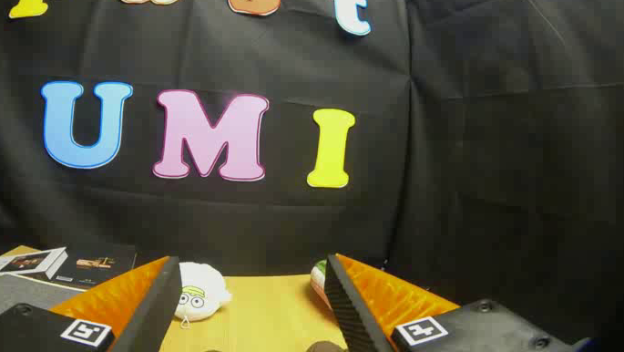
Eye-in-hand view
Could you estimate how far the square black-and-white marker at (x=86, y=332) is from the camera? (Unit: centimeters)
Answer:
Depth: 5.9 centimeters.
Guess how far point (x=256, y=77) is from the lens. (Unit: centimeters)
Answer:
Roughly 89.1 centimeters from the viewpoint.
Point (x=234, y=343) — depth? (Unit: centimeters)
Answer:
About 51.6 centimeters from the camera.
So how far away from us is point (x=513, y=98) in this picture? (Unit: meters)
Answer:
Roughly 0.731 meters.
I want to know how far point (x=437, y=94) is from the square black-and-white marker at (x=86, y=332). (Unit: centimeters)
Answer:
Around 115.6 centimeters.
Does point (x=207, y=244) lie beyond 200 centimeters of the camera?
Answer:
No.
